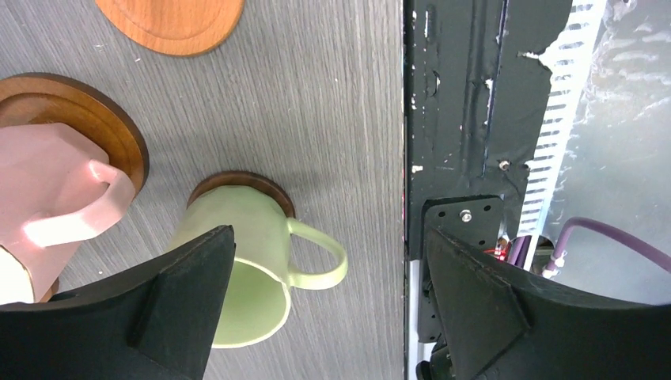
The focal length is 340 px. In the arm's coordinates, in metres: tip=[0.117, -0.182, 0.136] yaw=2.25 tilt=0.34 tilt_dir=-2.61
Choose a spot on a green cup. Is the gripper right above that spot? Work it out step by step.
Green cup: at (236, 206)
Going straight down, the gripper lands at: (323, 129)
Offset right in the image ≈ -0.063 m
Offset up in the image ≈ -0.038 m
Image right, in the arm's axes = (cos(yaw), sin(yaw)) = (cos(2.25), sin(2.25)) = (-0.628, 0.778)
Image up, in the arm's axes = (-sin(yaw), cos(yaw)) = (-0.778, -0.628)
Move = offset right × image right + offset up × image up = -0.063 × (-0.628, 0.778) + (-0.038) × (-0.778, -0.628) = (0.069, -0.025) m
Goal = tip + move = (0.117, -0.182) + (0.069, -0.025) = (0.186, -0.207) m
Distance to move = √(0.069² + (-0.025)²) = 0.073 m
Lined up (within 0.02 m)? 0.073 ≥ 0.02, so no
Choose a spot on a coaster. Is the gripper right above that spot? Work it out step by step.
Coaster: at (43, 98)
Going straight down, the gripper lands at: (323, 129)
Offset right in the image ≈ -0.184 m
Offset up in the image ≈ 0.032 m
Image right, in the arm's axes = (cos(yaw), sin(yaw)) = (cos(2.25), sin(2.25)) = (-0.628, 0.778)
Image up, in the arm's axes = (-sin(yaw), cos(yaw)) = (-0.778, -0.628)
Move = offset right × image right + offset up × image up = -0.184 × (-0.628, 0.778) + 0.032 × (-0.778, -0.628) = (0.091, -0.163) m
Goal = tip + move = (0.117, -0.182) + (0.091, -0.163) = (0.208, -0.345) m
Distance to move = √(0.091² + (-0.163)²) = 0.187 m
Lined up (within 0.02 m)? 0.187 ≥ 0.02, so no
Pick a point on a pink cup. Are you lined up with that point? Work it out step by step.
Pink cup: at (66, 194)
Going straight down, the gripper lands at: (323, 129)
Offset right in the image ≈ -0.145 m
Offset up in the image ≈ -0.005 m
Image right, in the arm's axes = (cos(yaw), sin(yaw)) = (cos(2.25), sin(2.25)) = (-0.628, 0.778)
Image up, in the arm's axes = (-sin(yaw), cos(yaw)) = (-0.778, -0.628)
Move = offset right × image right + offset up × image up = -0.145 × (-0.628, 0.778) + (-0.005) × (-0.778, -0.628) = (0.095, -0.110) m
Goal = tip + move = (0.117, -0.182) + (0.095, -0.110) = (0.212, -0.292) m
Distance to move = √(0.095² + (-0.110)²) = 0.145 m
Lined up (within 0.02 m)? 0.145 ≥ 0.02, so no
